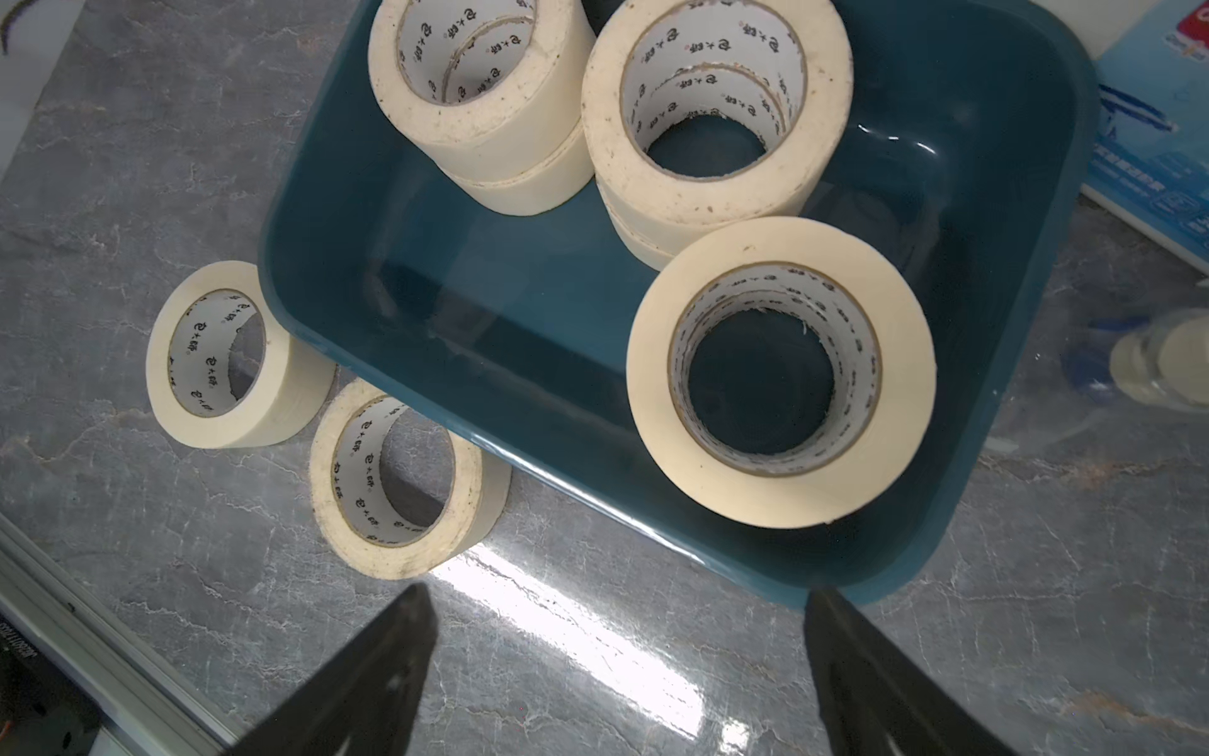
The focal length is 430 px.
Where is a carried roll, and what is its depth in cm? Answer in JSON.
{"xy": [476, 72], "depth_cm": 26.9}
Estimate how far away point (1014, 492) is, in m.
0.21
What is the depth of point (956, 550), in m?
0.22
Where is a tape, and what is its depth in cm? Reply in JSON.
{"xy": [753, 64], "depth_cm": 21.5}
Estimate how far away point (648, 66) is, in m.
0.21
